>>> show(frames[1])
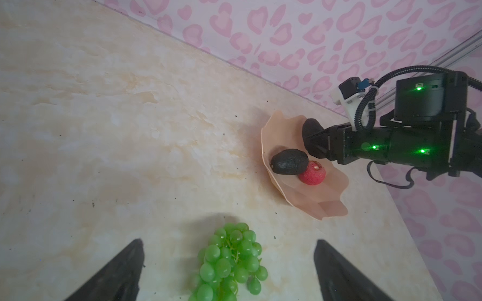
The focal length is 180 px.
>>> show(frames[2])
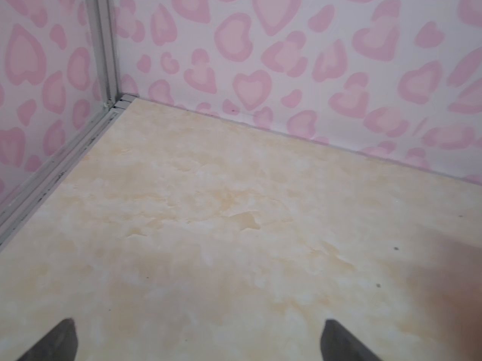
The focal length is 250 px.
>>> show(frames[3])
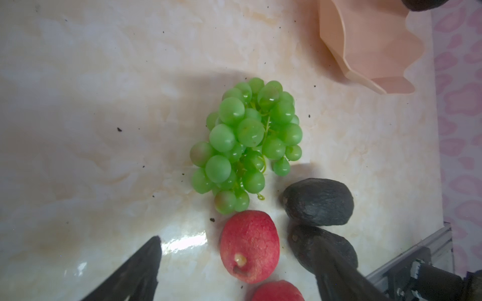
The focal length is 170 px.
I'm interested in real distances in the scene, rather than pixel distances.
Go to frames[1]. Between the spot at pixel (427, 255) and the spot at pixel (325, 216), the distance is 21.2 inches.
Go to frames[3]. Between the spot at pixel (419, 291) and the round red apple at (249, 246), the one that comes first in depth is the round red apple at (249, 246).
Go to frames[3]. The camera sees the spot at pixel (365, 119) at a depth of 12.4 inches.
